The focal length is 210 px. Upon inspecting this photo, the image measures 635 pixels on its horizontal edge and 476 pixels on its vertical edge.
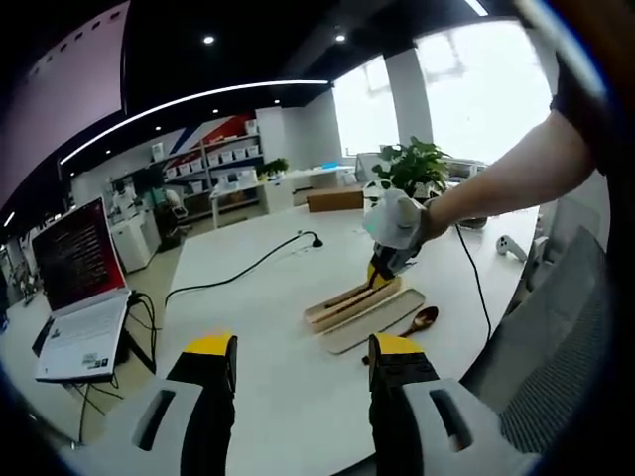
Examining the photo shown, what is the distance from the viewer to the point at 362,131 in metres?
3.806

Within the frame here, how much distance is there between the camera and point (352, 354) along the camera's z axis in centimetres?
31.7

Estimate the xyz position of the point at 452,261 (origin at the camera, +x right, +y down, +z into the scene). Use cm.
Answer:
(41.6, 6.0, 51.0)

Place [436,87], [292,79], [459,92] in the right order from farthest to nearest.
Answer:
[292,79], [436,87], [459,92]

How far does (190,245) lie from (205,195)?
4.814 metres

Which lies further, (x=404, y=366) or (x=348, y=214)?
(x=348, y=214)

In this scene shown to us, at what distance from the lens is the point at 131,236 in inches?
98.06

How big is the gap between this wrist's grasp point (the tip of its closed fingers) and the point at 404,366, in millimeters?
68

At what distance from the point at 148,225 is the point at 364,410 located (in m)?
4.515

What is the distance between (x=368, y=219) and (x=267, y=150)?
592.0 centimetres

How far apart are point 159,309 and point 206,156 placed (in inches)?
177.83

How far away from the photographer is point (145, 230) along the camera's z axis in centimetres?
311.9

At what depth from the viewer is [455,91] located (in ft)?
5.655

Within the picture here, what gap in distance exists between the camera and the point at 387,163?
1.049m

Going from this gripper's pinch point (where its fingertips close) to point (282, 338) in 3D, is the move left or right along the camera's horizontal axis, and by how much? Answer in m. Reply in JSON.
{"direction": "left", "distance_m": 0.053}

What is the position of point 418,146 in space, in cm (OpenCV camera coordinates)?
(57.5, -50.6, 93.4)

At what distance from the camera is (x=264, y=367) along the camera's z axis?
311 mm

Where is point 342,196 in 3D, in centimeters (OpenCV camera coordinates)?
(16.9, -23.2, 108.3)

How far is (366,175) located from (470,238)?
6.262 feet

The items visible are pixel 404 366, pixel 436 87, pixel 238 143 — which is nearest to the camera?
pixel 404 366

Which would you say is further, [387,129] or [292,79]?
[292,79]

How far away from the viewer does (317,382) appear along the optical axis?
0.276 m

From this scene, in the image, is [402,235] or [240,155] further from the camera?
[240,155]

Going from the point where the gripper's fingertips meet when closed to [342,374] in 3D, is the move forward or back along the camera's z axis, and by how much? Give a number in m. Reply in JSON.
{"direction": "forward", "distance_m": 0.159}

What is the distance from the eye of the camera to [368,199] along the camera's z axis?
1.107 meters

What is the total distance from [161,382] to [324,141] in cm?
573.6

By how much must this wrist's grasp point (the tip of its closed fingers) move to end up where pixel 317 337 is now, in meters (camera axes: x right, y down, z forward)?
(0.014, 0.133, 0.243)
